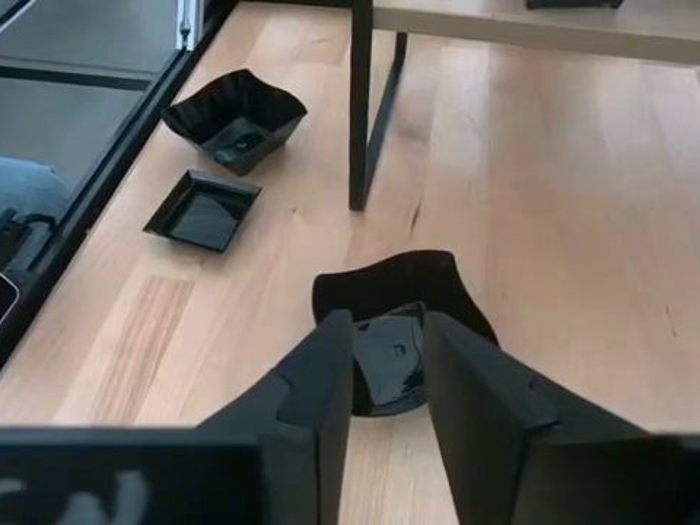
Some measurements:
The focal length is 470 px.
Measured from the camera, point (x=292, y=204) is 35.0 centimeters away.
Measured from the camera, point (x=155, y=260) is 32.2 centimeters away.
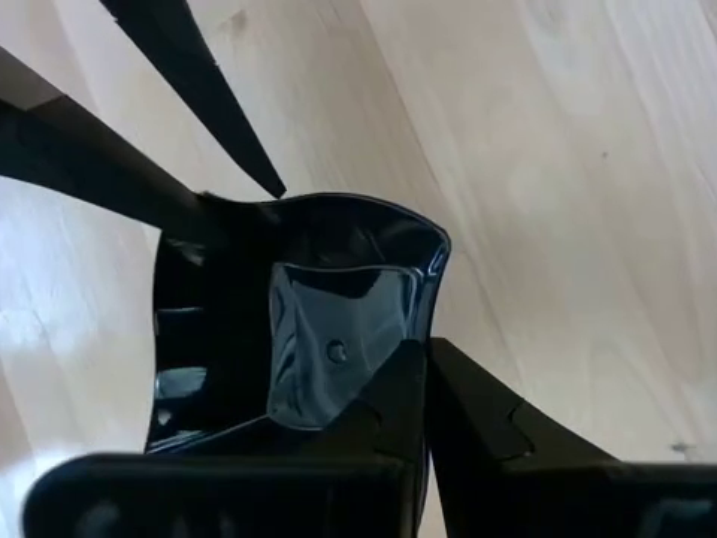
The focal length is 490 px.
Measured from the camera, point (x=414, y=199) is 18.0 centimeters away.
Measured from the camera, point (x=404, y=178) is 18.1 centimeters away.
